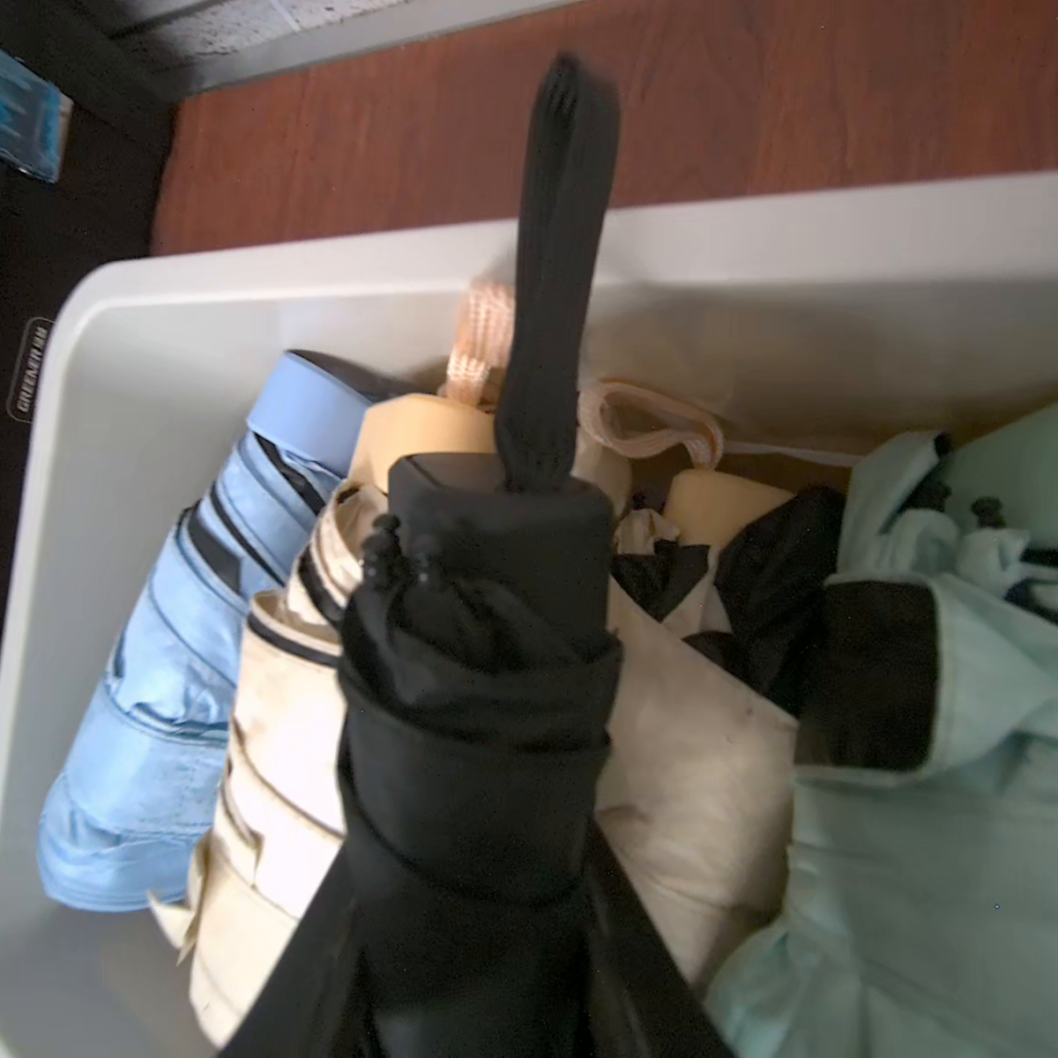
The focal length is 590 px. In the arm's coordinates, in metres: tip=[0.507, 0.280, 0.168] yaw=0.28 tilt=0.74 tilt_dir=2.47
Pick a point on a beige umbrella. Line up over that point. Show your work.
Beige umbrella: pixel (282, 733)
Going straight down, the gripper lands at: (511, 832)
Error right in the picture ≈ -0.055 m
Error up in the picture ≈ 0.011 m
Picture right, in the arm's axes = (cos(yaw), sin(yaw)) = (cos(0.28), sin(0.28)) = (0.961, 0.276)
Picture up, in the arm's axes = (-sin(yaw), cos(yaw)) = (-0.276, 0.961)
Move = error right × picture right + error up × picture up = -0.055 × (0.961, 0.276) + 0.011 × (-0.276, 0.961) = (-0.056, -0.005) m
Target = tip + move = (0.507, 0.280) + (-0.056, -0.005) = (0.451, 0.275) m
Length of the move = √((-0.056)² + (-0.005)²) = 0.056 m
Already lined up (within 0.02 m)? 0.056 ≥ 0.02, so no
